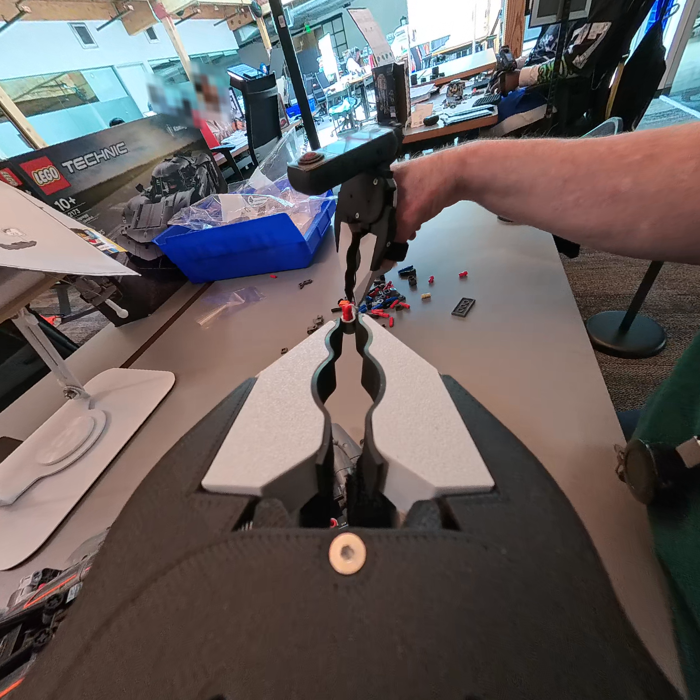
Please give distance of the blue bin near (242, 242) from the set box near (125, 178).
a. 23 cm
b. 40 cm
a
Depth to the red pin near (346, 312), please.
a. 10 cm
b. 14 cm
b
What is the true 3D distance from the booklet stand near (76, 428) to the red pin near (346, 312)?
a. 41 cm
b. 27 cm
a
